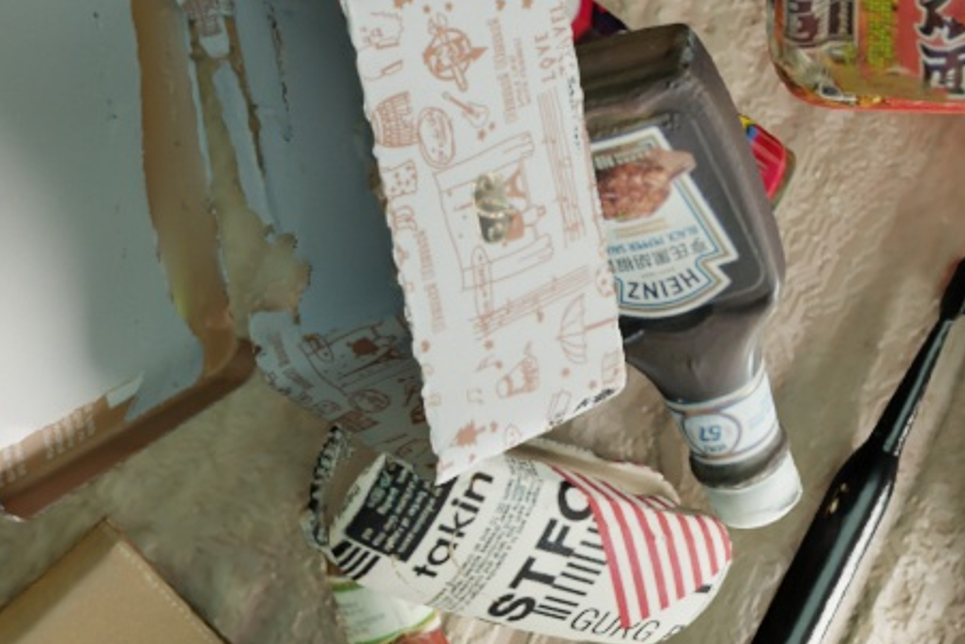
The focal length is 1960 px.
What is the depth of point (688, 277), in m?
0.68
